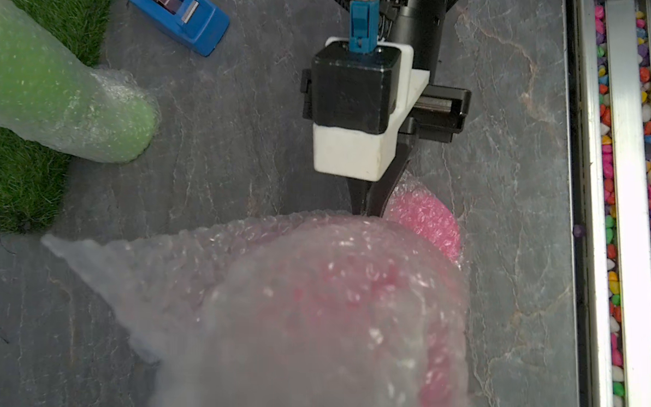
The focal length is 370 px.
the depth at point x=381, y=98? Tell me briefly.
Point x=381, y=98 lies at roughly 140 mm from the camera.

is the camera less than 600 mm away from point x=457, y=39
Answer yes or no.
Yes

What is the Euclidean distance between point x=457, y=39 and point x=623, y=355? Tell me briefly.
The 3D distance between point x=457, y=39 and point x=623, y=355 comes to 280 mm.

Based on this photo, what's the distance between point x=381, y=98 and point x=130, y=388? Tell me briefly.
Taking depth into account, point x=381, y=98 and point x=130, y=388 are 412 mm apart.

